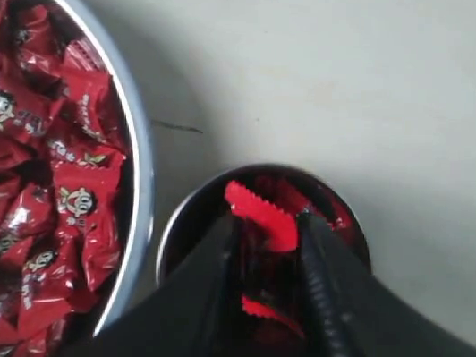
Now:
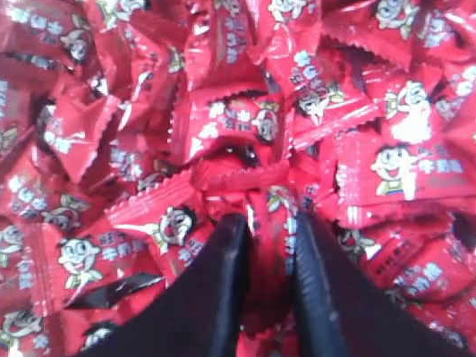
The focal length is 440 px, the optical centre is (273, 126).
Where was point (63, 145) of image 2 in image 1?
out of view
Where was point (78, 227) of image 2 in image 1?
out of view
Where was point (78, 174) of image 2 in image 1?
out of view
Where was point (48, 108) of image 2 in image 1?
out of view
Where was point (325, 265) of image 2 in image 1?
on the gripper
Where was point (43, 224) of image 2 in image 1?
out of view
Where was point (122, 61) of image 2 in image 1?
out of view
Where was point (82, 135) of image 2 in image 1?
out of view
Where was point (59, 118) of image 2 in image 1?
out of view
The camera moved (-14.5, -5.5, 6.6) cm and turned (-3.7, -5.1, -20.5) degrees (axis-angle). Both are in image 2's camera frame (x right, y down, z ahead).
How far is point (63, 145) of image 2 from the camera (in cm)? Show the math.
Same point in image 1: out of view, so can't triangulate
Estimated depth ≈ 13.6 cm
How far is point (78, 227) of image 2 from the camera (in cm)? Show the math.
Same point in image 1: out of view, so can't triangulate
Estimated depth ≈ 14.6 cm
